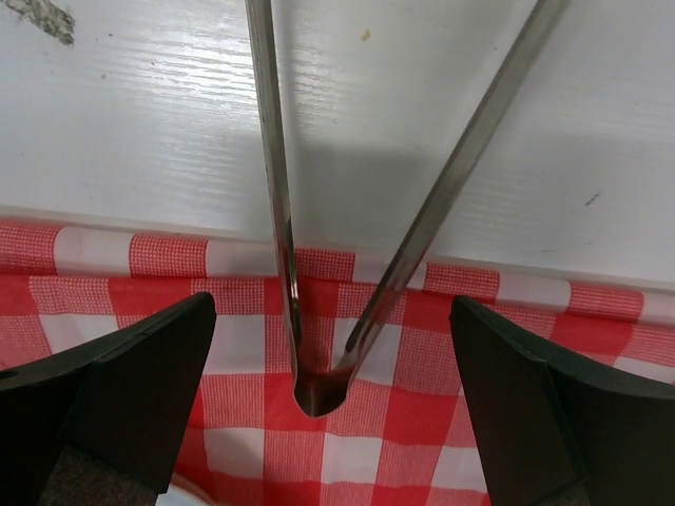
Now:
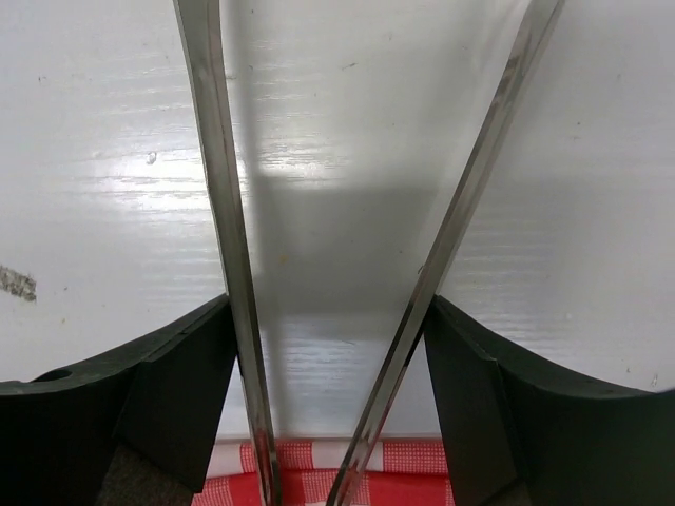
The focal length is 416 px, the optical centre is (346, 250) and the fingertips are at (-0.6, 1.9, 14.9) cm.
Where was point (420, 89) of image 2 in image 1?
out of view
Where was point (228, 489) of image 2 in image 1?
[263, 290]
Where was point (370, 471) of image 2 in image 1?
[410, 289]
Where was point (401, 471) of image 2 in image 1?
[441, 292]
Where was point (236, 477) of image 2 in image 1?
[270, 280]
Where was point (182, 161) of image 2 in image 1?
out of view
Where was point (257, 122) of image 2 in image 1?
out of view
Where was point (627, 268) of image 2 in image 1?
out of view
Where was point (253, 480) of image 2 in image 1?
[280, 290]
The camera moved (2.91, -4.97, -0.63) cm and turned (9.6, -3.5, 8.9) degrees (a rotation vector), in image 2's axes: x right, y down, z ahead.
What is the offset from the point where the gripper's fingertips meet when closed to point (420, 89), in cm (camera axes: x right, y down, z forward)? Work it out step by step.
Same point in image 1: out of view, so can't triangulate
Depth: about 13.3 cm
Right of the camera = (x - centre x) * depth / focal length = (420 - 346) * 13.3 / 416 = 2.4 cm
Down from the camera = (y - centre y) * depth / focal length = (89 - 250) * 13.3 / 416 = -5.1 cm
From the fingertips = (right, down, depth) - fingertips = (2.4, -5.1, 13.3) - (-0.6, 1.9, 14.9) = (3.0, -7.0, -1.6) cm
If I closed now, would that point be between the fingertips? no
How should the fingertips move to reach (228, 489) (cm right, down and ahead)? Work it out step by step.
Same point in image 1: (263, 290)
Lens distortion: small
Without the rotation = (263, 290) rotated by (-9.6, 3.5, -8.9) degrees = (300, 372)
Parallax in y = 372 - 489 = -117 px
Pixels from centre = 372 - 250 = 122 px
Depth = (focal length * move down - pixels from centre * move ahead) / parallax = (416 * (-4.97) - 122 * (-0.63)) / (-117) = (-2067.52 - (-76.86)) / (-117) = -1990.66 / (-117) = 17.0 cm
Right of the camera: about -4.9 cm
Down from the camera: about 9.9 cm
From the fingertips = (right, down, depth) - fingertips = (-4.9, 9.9, 17.0) - (-0.6, 1.9, 14.9) = (-4.3, 8.0, 2.1) cm
If I closed now, would that point be between the fingertips? no
